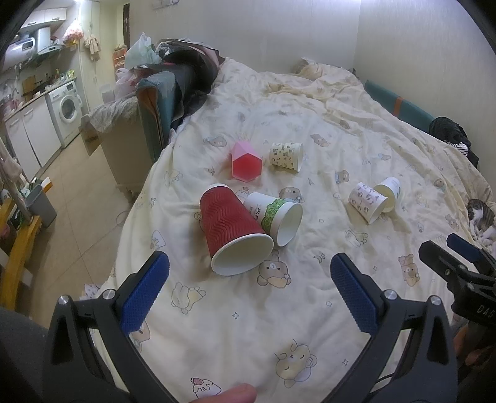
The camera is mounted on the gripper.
Question: To set a block down between the patterned white cup located at (369, 202) and the red cup located at (238, 244) in the image, which side of the red cup located at (238, 244) should it go on, left or right?
Answer: right

Question: Of the two sideways gaps around the patterned white cup located at (369, 202), is the gap to the left border the larger one?
Answer: yes

